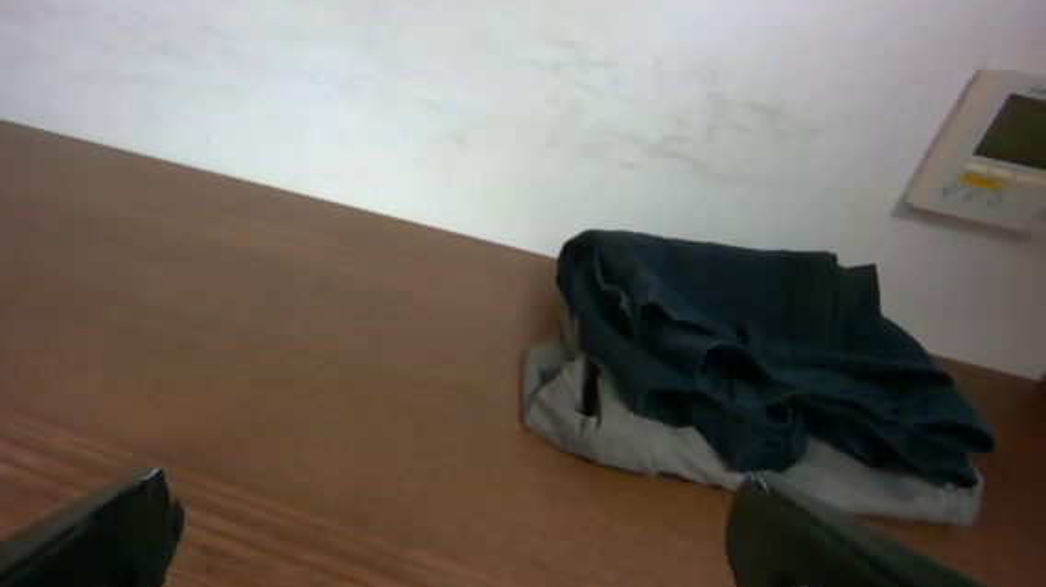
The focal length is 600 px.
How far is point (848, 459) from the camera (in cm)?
36.0
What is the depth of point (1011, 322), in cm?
58.0
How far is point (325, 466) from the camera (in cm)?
32.6
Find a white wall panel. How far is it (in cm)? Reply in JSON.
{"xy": [982, 172], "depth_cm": 51.6}
